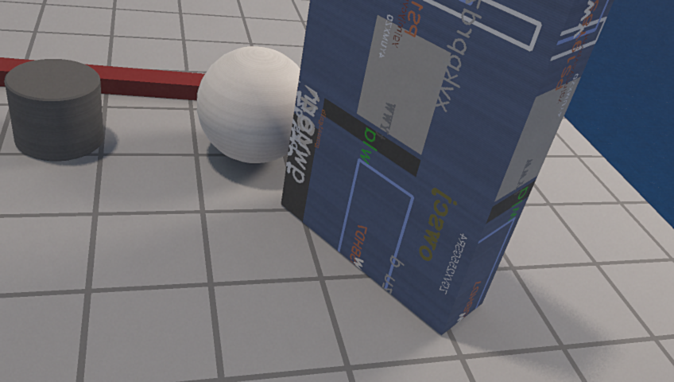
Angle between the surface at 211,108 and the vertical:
13°
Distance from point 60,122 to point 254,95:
3.5 inches
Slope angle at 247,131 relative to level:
88°
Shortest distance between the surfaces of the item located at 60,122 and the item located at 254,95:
1.8 inches
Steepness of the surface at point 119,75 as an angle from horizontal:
0°
